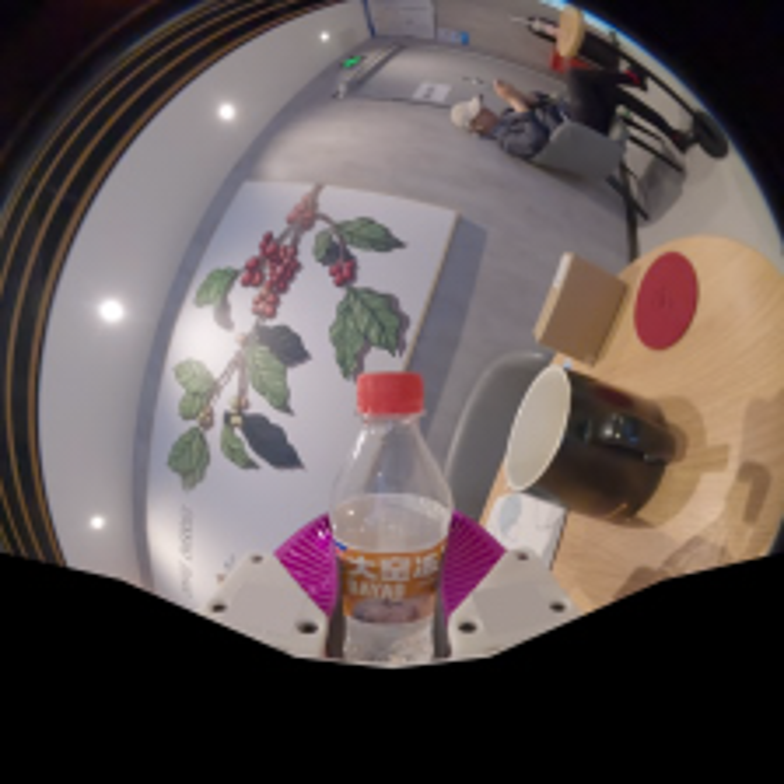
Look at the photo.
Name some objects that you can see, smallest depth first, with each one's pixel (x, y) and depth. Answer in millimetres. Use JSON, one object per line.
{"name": "black mug", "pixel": [575, 442], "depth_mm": 141}
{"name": "brown cardboard box", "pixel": [582, 302], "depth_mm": 258}
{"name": "gray chair", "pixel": [481, 435], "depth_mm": 1045}

